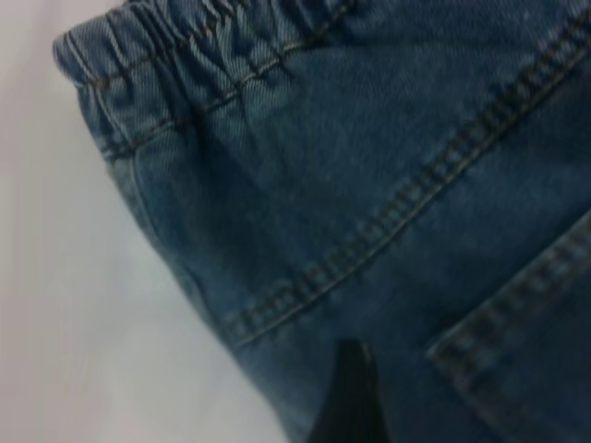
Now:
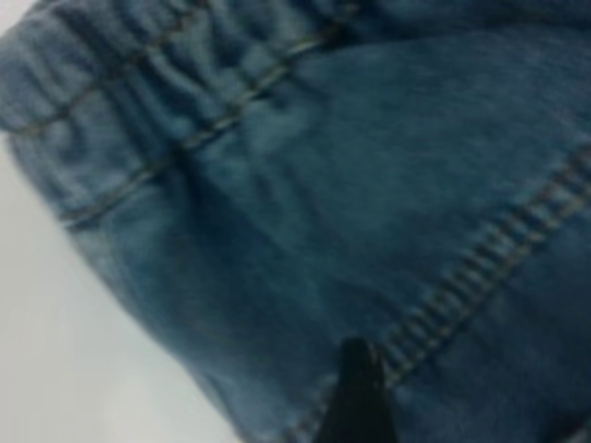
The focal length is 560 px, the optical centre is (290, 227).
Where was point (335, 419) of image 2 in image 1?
on the gripper
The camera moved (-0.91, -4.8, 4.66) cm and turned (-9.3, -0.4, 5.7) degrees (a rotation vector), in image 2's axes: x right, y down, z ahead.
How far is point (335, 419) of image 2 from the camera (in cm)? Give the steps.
In image 1: it moves with the camera, so can't triangulate
Depth by eye: about 9.1 cm
